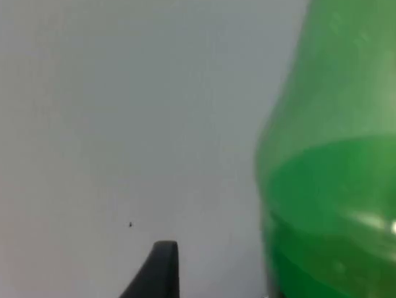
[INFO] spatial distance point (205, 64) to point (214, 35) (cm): 1.6
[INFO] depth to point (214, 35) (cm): 24.4
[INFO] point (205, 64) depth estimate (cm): 24.5
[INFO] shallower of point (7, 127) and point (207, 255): point (7, 127)
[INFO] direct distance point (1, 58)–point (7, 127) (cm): 2.8
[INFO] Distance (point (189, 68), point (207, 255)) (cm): 12.3
